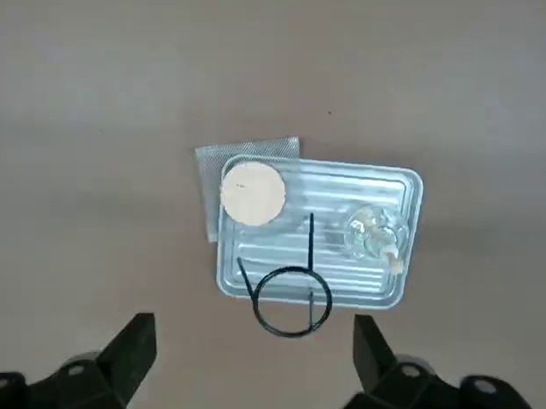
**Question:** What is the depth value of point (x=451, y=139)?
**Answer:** About 16.8 inches

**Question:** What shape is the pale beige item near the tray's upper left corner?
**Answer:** A round, flat disc

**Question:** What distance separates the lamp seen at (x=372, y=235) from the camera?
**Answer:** About 18.0 inches

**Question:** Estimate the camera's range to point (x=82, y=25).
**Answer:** About 16.0 inches

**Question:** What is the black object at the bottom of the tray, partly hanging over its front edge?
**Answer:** A metal ring stand with legs

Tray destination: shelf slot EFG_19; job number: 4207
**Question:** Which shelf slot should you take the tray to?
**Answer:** The tray should go to shelf slot EFG_19.

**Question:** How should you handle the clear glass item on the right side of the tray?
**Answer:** Grip it gently and keep it upright, since glass can break easily.

